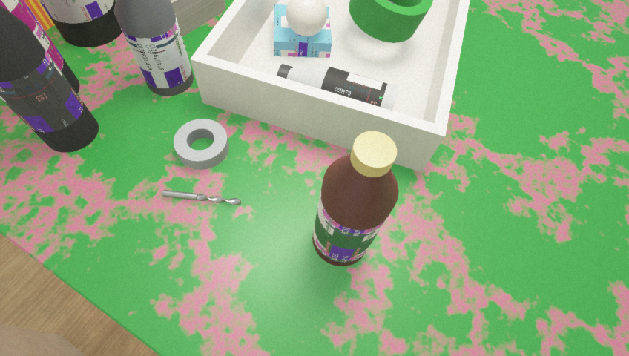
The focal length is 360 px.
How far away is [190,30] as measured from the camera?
21.26 inches

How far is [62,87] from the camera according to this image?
0.370 meters

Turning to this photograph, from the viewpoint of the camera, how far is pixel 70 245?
0.370 m

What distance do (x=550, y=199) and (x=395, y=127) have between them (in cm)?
22.2

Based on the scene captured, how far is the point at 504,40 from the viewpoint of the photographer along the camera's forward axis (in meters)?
0.586

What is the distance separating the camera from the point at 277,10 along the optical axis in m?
0.534

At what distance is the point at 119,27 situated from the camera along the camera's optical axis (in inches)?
20.54

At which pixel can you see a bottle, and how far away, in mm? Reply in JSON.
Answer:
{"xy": [355, 199], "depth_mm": 263}

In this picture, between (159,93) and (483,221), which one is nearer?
(483,221)

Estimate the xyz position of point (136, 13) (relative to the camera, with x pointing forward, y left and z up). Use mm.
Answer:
(377, 188, 174)

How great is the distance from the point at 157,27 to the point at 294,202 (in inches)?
9.68

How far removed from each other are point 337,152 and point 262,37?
23.1cm

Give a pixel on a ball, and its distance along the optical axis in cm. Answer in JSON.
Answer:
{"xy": [306, 16], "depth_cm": 46.6}

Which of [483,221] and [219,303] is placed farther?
[483,221]

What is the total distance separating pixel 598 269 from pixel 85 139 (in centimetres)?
61.0

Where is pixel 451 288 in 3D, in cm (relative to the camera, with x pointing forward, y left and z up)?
(37.6, -14.5, -11.7)

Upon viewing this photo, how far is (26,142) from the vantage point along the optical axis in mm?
426

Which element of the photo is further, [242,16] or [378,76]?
[378,76]

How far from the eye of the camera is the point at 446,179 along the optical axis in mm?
443
